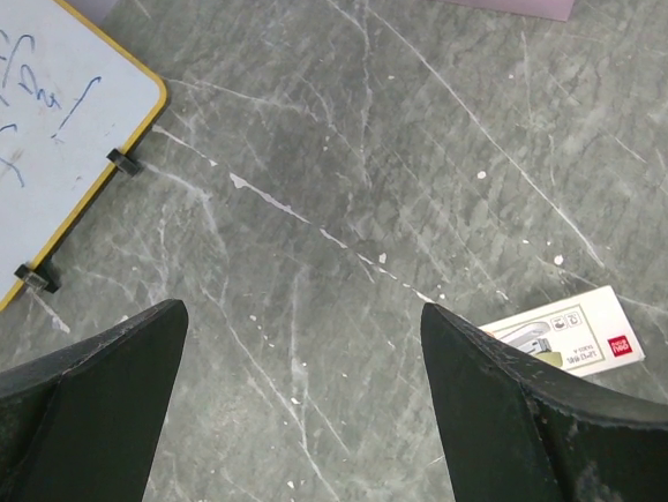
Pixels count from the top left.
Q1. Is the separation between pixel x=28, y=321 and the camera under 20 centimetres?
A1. no

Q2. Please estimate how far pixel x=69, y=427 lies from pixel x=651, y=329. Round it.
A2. approx 39 centimetres

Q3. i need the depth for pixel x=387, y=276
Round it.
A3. Pixel x=387, y=276 sits about 39 centimetres away.

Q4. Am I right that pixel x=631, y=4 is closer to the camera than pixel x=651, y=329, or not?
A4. no

